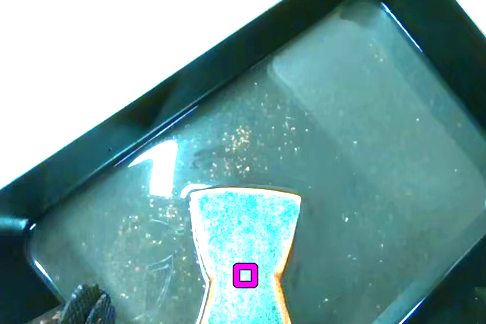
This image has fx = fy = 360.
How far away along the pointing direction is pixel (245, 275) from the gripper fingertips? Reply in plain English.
In the pointing direction, the distance still to close between the jaws and pixel (245, 275) is 5.3 cm.
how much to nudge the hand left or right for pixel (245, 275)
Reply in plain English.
To line the gripper up with pixel (245, 275), it needs to move 1.9 cm to the left.
